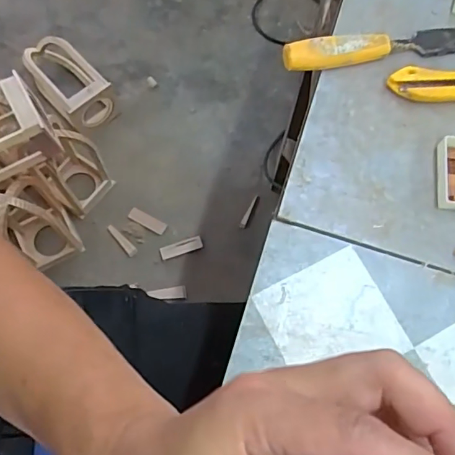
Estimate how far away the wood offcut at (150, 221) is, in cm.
117.6
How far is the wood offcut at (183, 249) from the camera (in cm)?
114.9
